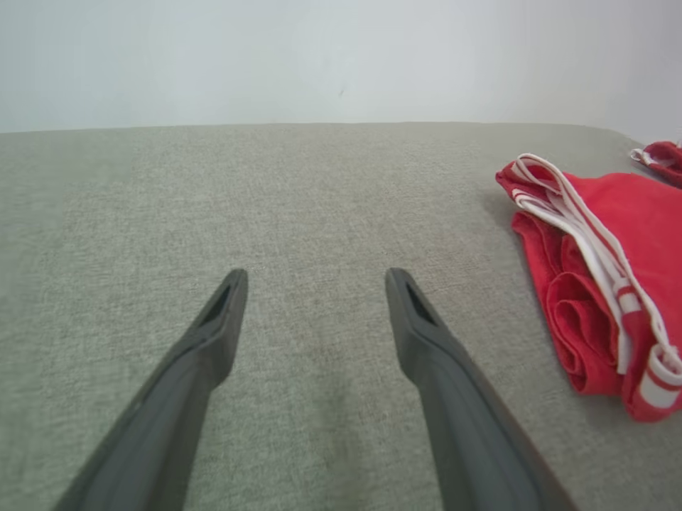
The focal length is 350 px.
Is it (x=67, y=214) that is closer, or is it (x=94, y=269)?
(x=94, y=269)

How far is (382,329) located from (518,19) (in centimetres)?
66.7

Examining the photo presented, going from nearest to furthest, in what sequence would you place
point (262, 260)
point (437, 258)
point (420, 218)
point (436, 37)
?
point (262, 260)
point (437, 258)
point (420, 218)
point (436, 37)

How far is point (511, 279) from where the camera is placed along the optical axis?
20.6 centimetres

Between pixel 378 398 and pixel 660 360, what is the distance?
0.358 ft

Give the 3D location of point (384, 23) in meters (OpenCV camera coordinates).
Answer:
(0.064, -0.345, 0.525)

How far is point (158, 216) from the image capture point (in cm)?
19.4

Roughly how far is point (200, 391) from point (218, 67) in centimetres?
51.9

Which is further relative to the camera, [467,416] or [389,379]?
[389,379]

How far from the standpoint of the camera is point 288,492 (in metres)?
0.108

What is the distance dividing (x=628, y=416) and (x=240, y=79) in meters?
0.545

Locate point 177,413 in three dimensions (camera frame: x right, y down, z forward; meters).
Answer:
(-0.032, 0.031, 0.063)

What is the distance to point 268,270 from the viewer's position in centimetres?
17.7

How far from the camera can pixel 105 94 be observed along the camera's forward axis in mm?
438

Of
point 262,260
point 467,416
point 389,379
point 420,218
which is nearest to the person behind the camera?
point 467,416

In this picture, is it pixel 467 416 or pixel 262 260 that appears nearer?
pixel 467 416

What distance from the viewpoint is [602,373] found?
0.151 metres

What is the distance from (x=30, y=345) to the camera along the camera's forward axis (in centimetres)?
12.3

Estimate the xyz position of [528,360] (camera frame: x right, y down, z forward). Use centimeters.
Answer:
(8.8, 5.0, 16.6)

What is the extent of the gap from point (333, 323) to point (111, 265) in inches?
4.47

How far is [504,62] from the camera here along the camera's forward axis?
629mm

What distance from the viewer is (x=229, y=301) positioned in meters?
0.090

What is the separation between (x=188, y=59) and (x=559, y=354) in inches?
20.78
